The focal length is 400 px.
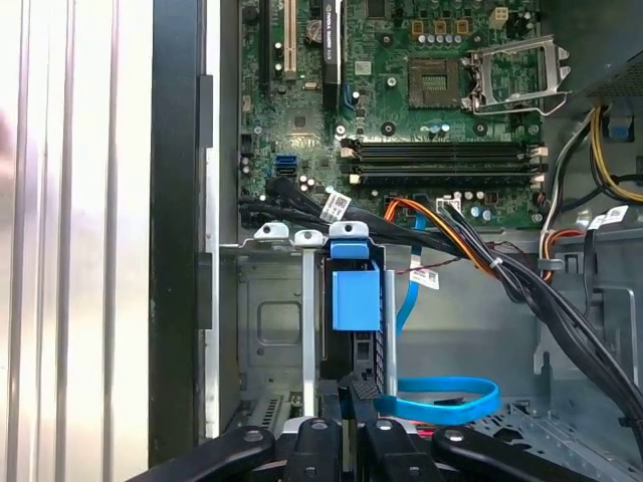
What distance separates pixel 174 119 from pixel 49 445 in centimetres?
31.7

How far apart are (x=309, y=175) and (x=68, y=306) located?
0.230 metres

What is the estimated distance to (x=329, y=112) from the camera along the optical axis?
32.2 centimetres

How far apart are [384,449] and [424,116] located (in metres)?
0.283

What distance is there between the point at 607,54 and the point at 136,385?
424 mm

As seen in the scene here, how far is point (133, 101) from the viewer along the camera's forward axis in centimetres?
34.2

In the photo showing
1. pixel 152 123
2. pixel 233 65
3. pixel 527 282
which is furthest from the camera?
pixel 233 65

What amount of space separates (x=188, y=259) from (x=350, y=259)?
0.226ft

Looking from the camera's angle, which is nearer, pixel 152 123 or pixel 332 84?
pixel 152 123

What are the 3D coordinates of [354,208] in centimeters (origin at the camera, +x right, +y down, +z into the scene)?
(2.1, -2.4, 25.0)

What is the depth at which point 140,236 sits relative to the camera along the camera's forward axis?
33.6cm

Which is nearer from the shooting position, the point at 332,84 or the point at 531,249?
the point at 332,84

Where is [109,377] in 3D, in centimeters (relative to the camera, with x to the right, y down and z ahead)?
(-17.6, 10.9, 32.9)

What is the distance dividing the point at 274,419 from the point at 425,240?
0.156m

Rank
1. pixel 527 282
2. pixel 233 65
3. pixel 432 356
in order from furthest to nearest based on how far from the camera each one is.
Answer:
pixel 432 356, pixel 233 65, pixel 527 282

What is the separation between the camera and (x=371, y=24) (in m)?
0.327

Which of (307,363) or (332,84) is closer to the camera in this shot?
(307,363)

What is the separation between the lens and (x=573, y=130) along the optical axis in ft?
1.075

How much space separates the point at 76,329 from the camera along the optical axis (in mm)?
331

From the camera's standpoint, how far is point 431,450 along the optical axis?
0.336ft

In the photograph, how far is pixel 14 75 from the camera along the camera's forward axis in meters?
0.343

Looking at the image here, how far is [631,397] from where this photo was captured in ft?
0.658

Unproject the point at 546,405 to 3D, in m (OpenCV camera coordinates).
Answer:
(0.183, 0.128, 0.319)
